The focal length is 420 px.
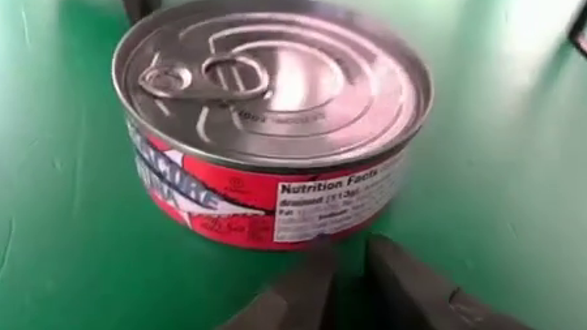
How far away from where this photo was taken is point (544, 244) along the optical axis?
0.120 meters

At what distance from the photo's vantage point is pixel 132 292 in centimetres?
10.0

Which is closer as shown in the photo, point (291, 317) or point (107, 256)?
point (291, 317)

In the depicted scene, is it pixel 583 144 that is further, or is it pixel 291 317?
pixel 583 144

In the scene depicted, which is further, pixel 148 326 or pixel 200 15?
pixel 200 15

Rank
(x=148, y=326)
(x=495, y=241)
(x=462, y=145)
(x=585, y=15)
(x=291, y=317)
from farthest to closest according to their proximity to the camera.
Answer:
(x=585, y=15) → (x=462, y=145) → (x=495, y=241) → (x=148, y=326) → (x=291, y=317)

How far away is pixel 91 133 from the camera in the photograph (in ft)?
0.443

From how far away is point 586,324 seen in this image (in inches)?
4.07

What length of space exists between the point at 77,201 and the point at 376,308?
0.274 feet

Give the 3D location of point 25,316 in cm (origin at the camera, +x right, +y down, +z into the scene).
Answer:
(-5.9, 3.3, 9.4)

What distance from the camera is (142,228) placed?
113 millimetres

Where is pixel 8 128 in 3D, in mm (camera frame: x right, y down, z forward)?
(-87, -11, 132)

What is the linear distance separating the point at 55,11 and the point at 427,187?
167 mm

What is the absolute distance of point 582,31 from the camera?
22.3cm

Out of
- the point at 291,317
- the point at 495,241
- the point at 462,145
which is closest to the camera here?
the point at 291,317

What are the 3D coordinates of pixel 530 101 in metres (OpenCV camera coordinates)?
(0.100, -0.027, 0.173)

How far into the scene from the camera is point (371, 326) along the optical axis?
98 millimetres

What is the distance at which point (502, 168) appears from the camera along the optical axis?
0.142 metres

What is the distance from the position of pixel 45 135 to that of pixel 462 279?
0.423 feet

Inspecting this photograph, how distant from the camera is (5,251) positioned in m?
0.104

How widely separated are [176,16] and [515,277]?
122mm

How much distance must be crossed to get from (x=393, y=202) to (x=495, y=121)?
0.065 metres

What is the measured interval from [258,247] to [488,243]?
65 millimetres
